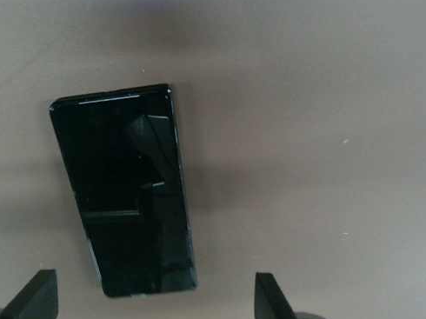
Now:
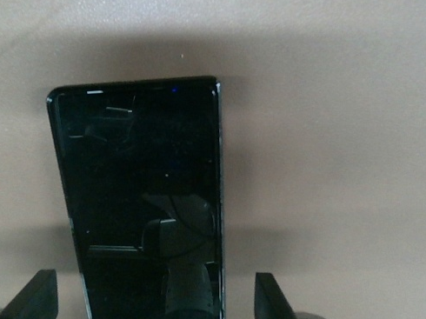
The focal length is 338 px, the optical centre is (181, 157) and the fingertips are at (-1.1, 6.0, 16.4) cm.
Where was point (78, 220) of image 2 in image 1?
[80, 191]
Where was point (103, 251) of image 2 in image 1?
[101, 217]
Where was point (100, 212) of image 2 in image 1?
[96, 184]
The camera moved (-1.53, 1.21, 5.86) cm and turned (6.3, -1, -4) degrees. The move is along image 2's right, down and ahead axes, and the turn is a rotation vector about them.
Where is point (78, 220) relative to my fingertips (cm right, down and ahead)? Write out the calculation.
Match in image 1: (80, 191)
Lens distortion: small
Corrected for the turn = (80, 191) rotated by (-6.3, 1, 4) degrees = (81, 222)
Shift in x = 81 − 78 = 3 px, too small to triangulate
Estimated depth ≈ 14.9 cm
Right of the camera = (x − centre x) × depth / focal length = (78 − 181) × 14.9 / 338 = -4.5 cm
Down from the camera = (y − centre y) × depth / focal length = (220 − 157) × 14.9 / 338 = 2.8 cm
Offset = (right, down, depth) − fingertips = (-4.5, 2.8, 14.9) − (-1.1, 6.0, 16.4) = (-3.4, -3.2, -1.5) cm
If I closed now, would that point be between the fingertips? no
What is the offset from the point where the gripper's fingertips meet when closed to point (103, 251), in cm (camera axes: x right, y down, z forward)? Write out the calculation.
Match in image 1: (101, 217)
Lens distortion: small
Corrected for the turn = (101, 217) rotated by (-6.3, 1, 4) degrees = (100, 250)
Shift in x = 100 − 103 = -3 px, too small to triangulate
Estimated depth ≈ 15.5 cm
Right of the camera = (x − centre x) × depth / focal length = (103 − 181) × 15.5 / 338 = -3.6 cm
Down from the camera = (y − centre y) × depth / focal length = (251 − 157) × 15.5 / 338 = 4.3 cm
Offset = (right, down, depth) − fingertips = (-3.6, 4.3, 15.5) − (-1.1, 6.0, 16.4) = (-2.5, -1.7, -0.9) cm
If I closed now, would that point be between the fingertips? maybe
